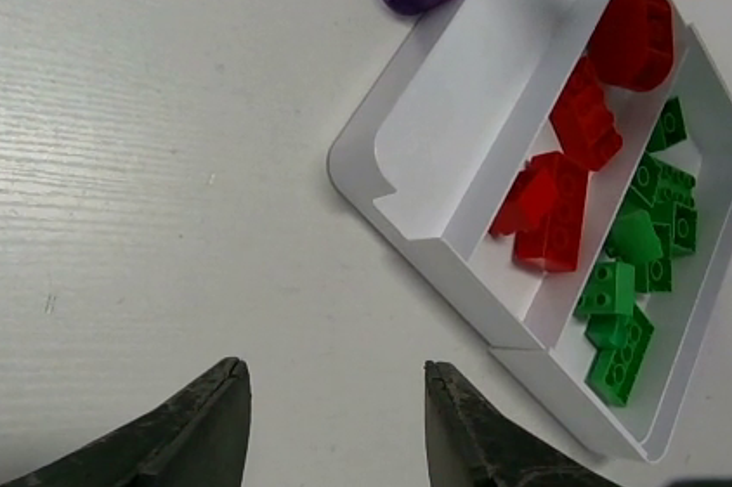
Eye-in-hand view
Moving the red lego near (583, 120) away from the photo's centre by pushing: which side is the pusher on, left or right?
left
If you faced the camera, which of your ears, right or left, would be nearer to the red lego near (583, 120)?
left
